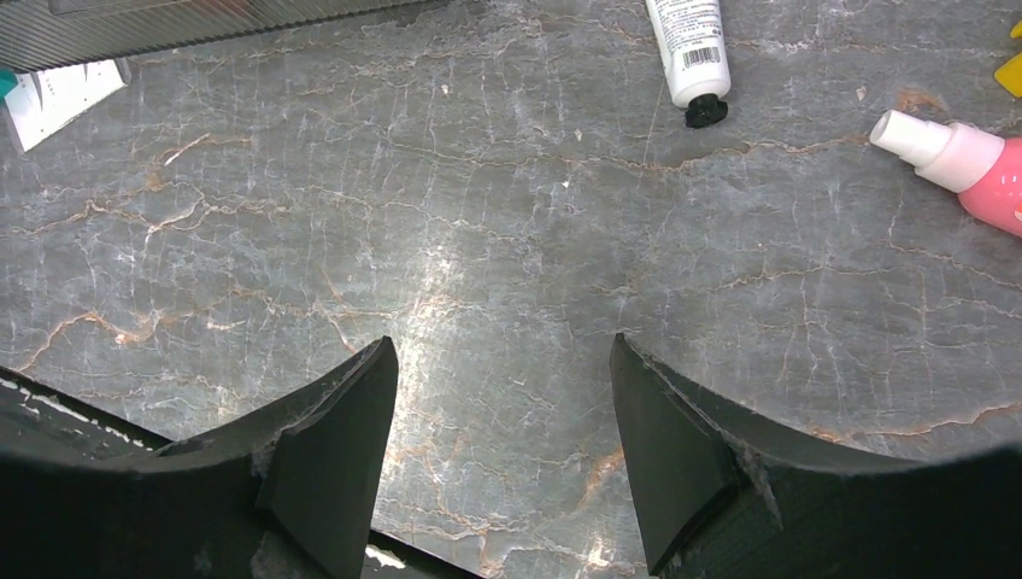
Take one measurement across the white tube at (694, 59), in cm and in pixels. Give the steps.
True size ≈ 2.5 cm
Opposite edges: (662, 65), (724, 55)
Size in the image = √((724 − 662)² + (65 − 55)²) = 63 px
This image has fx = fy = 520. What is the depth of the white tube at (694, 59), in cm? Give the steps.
Depth = focal length × true size / size in the image = 520 × 2.5 / 63 = 20.6 cm
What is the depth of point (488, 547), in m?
0.250
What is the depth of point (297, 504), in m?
0.079
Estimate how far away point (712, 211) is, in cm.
23.5
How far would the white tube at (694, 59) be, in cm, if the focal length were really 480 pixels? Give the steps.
Depth = focal length × true size / size in the image = 480 × 2.5 / 63 = 19.0 cm
